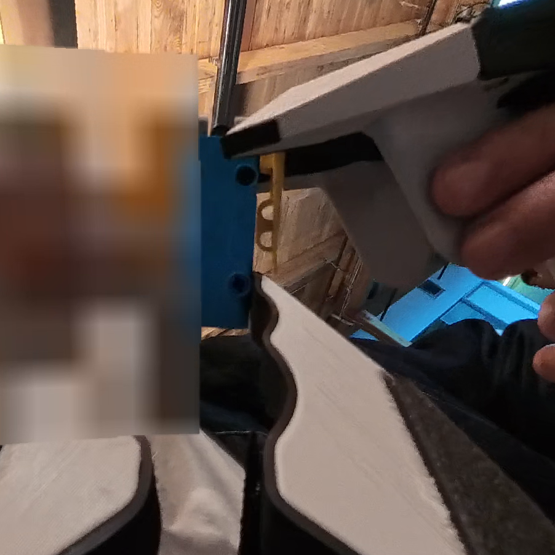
(1) Say which is nearer to the lens: the point at (383, 535) or the point at (191, 8).
Solution: point at (383, 535)
(2) Compared with the point at (393, 441), is the point at (554, 331) closer to the camera? Answer yes or no.
Solution: no
(3) Seen from the camera, which is farther off, the point at (479, 397) or the point at (277, 135)?
Solution: point at (479, 397)
